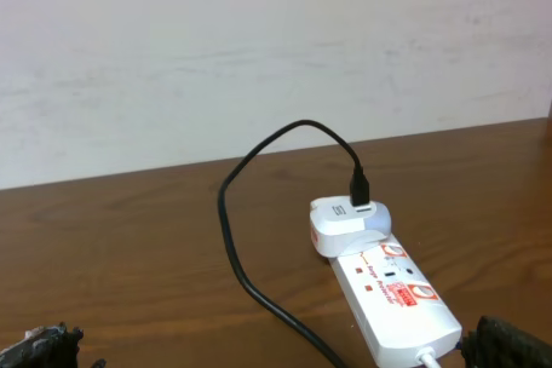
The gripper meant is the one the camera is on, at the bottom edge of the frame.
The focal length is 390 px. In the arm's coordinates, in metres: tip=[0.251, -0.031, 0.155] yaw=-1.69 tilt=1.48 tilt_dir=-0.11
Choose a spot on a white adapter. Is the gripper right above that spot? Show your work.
White adapter: at (349, 223)
Spot straight below the gripper: below the picture
Offset right in the picture ≈ 0.063 m
Offset up in the picture ≈ 0.228 m
Picture right, in the arm's axes = (cos(yaw), sin(yaw)) = (cos(-1.69), sin(-1.69)) = (-0.119, -0.993)
Picture up, in the arm's axes = (-sin(yaw), cos(yaw)) = (0.993, -0.119)
Move = offset right × picture right + offset up × picture up = 0.063 × (-0.119, -0.993) + 0.228 × (0.993, -0.119) = (0.219, -0.090) m
Target = tip + move = (0.251, -0.031) + (0.219, -0.090) = (0.470, -0.121) m
Distance to move = √(0.219² + (-0.090)²) = 0.237 m
Lined up (within 0.02 m)? 0.237 ≥ 0.02, so no
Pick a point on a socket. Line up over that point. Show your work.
Socket: at (397, 298)
Spot straight below the gripper: below the picture
Offset right in the picture ≈ 0.087 m
Offset up in the picture ≈ 0.162 m
Picture right, in the arm's axes = (cos(yaw), sin(yaw)) = (cos(-1.69), sin(-1.69)) = (-0.119, -0.993)
Picture up, in the arm's axes = (-sin(yaw), cos(yaw)) = (0.993, -0.119)
Move = offset right × picture right + offset up × picture up = 0.087 × (-0.119, -0.993) + 0.162 × (0.993, -0.119) = (0.151, -0.106) m
Target = tip + move = (0.251, -0.031) + (0.151, -0.106) = (0.402, -0.137) m
Distance to move = √(0.151² + (-0.106)²) = 0.184 m
Lined up before the move (within 0.02 m)? 0.184 ≥ 0.02, so no
